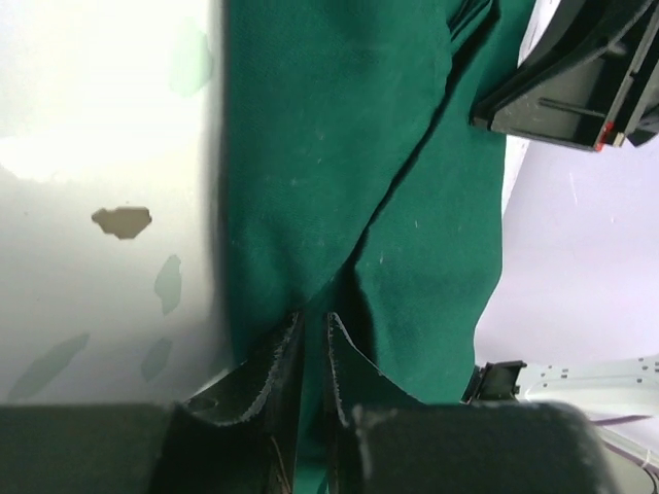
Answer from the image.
I need to know if the surface at [529, 130] is closer than 17 centimeters to the camera. True or false?

false

Going by depth from the camera, is the surface at [600, 328] the nearer one relative to the surface at [394, 294]? True or false?

false

How do the surface at [141, 282] and the surface at [455, 146] compare, which is closer to the camera?

Going with the surface at [141, 282].

Given the surface at [77, 222] and the surface at [612, 59], return the one closer to the camera.

Going with the surface at [77, 222].

distance from the surface at [394, 294] to the surface at [141, 282]?

Around 13.5 centimeters, point to point.

The surface at [529, 130] and the surface at [600, 328]: distance?

roughly 68.0 centimeters

